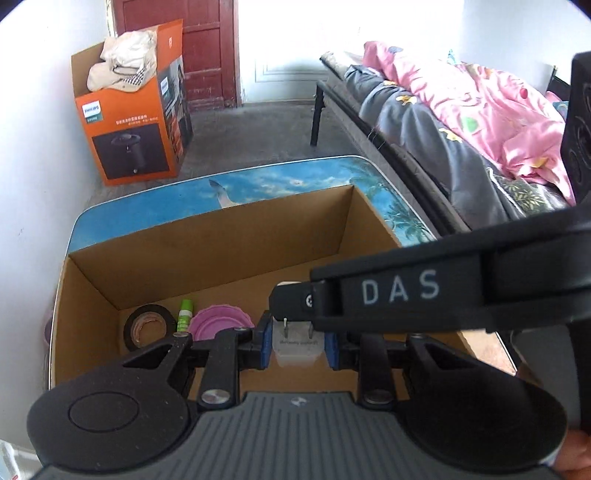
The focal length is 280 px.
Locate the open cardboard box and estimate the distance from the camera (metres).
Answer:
(206, 254), 0.277 metres

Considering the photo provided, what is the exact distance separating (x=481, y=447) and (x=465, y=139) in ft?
2.253

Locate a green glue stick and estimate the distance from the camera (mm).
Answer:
(184, 314), 275 mm

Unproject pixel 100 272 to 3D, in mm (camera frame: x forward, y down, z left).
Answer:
(234, 20, 206)

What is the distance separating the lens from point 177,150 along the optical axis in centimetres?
118.7

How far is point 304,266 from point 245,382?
159 millimetres

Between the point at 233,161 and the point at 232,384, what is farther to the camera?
the point at 233,161

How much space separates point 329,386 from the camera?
256 mm

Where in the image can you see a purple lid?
(222,322)

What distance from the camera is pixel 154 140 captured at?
40.24 inches

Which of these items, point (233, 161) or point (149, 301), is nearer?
point (149, 301)

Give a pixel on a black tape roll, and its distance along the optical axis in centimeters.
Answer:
(148, 325), 27.2 centimeters

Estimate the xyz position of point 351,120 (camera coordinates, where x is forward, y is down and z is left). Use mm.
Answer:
(899, -477, -193)

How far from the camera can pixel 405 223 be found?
0.412m

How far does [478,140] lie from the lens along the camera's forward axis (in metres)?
0.521

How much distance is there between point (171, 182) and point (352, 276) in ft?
4.293

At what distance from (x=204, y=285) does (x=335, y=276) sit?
26.7cm

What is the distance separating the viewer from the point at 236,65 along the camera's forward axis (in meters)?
1.461

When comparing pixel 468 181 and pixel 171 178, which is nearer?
pixel 468 181

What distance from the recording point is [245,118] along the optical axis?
1.588 m

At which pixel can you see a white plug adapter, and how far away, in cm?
(296, 343), 12.6 cm

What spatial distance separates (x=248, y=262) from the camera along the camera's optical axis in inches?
12.19
